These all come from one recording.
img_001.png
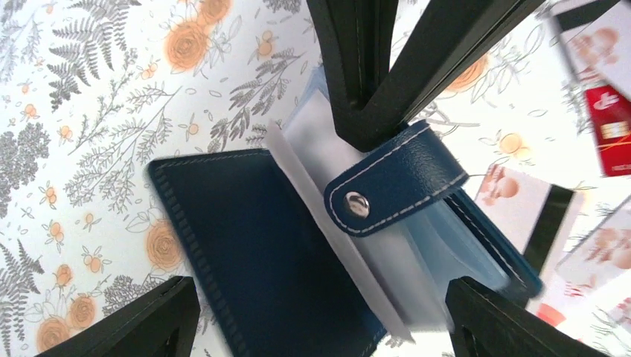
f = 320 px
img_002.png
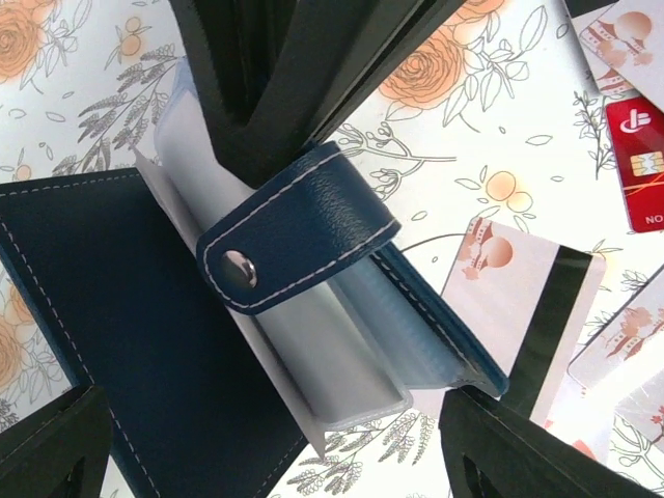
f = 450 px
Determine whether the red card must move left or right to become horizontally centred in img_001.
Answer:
Left.
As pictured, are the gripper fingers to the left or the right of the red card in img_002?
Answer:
Left.
